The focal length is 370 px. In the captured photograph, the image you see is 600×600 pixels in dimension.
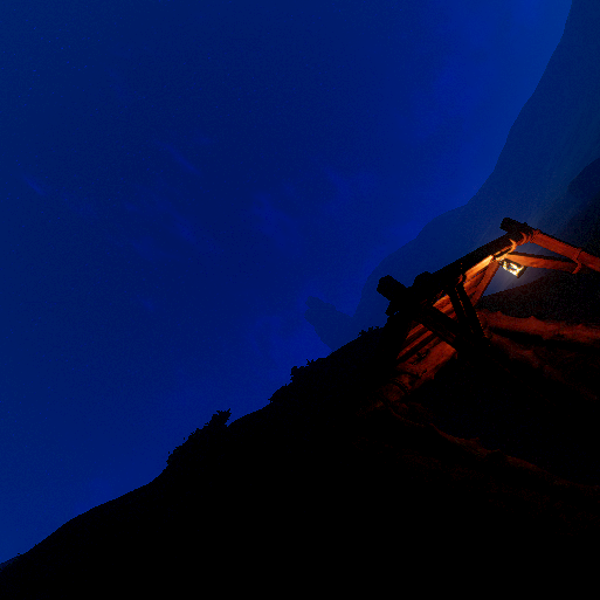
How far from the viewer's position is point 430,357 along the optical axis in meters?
7.51

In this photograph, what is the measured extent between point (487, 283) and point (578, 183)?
48.5 m

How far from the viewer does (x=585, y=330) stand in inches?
302

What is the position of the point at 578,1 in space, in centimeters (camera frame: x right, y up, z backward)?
(5361, 5660, -7259)

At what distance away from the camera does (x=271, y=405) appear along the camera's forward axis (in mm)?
10894

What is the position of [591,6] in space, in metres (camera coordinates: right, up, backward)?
(52.59, 52.26, -67.95)

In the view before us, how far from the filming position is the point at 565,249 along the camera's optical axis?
7.60 meters

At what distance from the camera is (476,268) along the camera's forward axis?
6.11m

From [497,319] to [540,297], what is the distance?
3255mm

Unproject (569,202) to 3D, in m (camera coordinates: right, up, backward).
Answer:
(37.46, 13.16, -51.08)

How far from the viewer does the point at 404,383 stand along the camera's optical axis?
673cm

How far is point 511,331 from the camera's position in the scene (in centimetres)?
867

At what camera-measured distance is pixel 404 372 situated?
6994 millimetres

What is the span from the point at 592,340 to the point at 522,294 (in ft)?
14.2

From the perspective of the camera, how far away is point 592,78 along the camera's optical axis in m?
70.5
